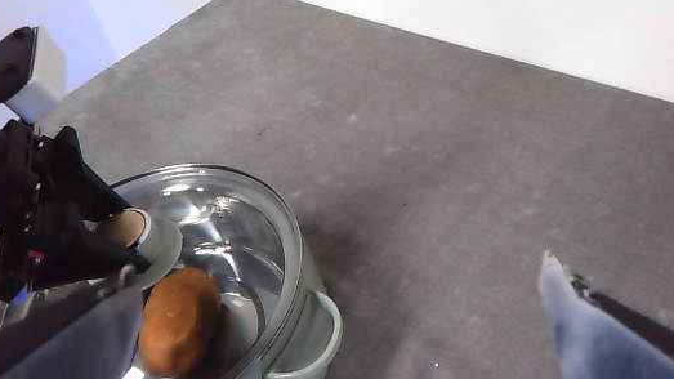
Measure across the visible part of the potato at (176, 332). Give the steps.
True size ≈ 8.9 cm
Edge pixels: (161, 377), (198, 268)
Apparent size = √((198 − 161)² + (377 − 268)²) = 115 px
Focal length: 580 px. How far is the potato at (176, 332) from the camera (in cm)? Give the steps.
Depth = focal length × true size ÷ apparent size = 580 × 8.9 ÷ 115 = 44.9 cm
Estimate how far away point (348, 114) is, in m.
0.75
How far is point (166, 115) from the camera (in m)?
0.80
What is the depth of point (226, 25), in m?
0.95
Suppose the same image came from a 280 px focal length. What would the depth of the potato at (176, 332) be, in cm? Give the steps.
Depth = focal length × true size ÷ apparent size = 280 × 8.9 ÷ 115 = 21.7 cm
